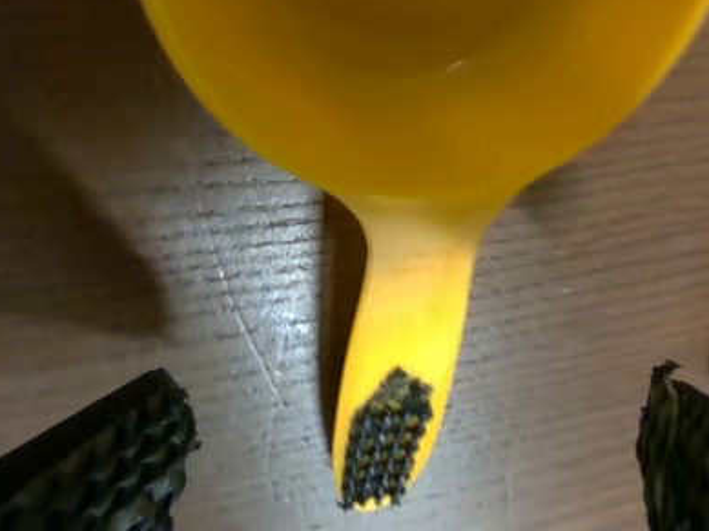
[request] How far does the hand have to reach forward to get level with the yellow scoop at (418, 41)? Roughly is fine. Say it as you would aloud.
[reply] two centimetres
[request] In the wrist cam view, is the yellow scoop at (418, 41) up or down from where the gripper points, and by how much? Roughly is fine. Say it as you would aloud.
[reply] up by six centimetres
